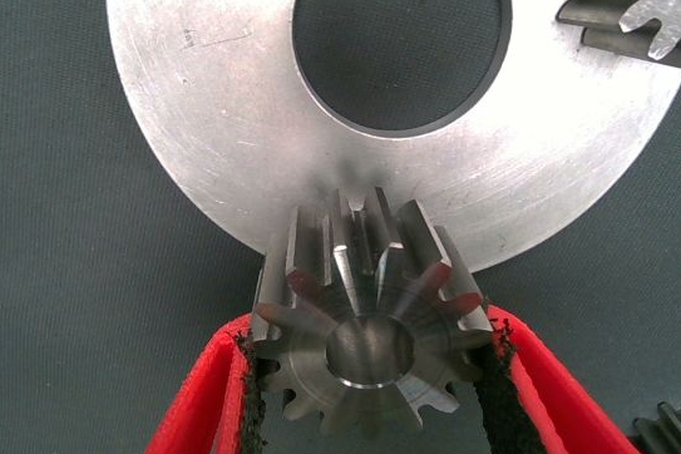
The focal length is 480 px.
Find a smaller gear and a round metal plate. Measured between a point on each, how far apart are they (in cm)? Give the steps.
Smaller gear: pixel (368, 320), depth ≈ 8.0 cm
Round metal plate: pixel (501, 173), depth ≈ 12.3 cm
Difference across the image ≈ 4.6 cm
Depth difference = 12.3 - 8.0 = 4.3 cm
Distance = sqrt(difference across the image^2 + depth difference^2) = sqrt(4.6^2 + 4.3^2) = 6.3 cm
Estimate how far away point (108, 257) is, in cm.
14.3
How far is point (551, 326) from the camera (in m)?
0.151
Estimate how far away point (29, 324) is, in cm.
15.3
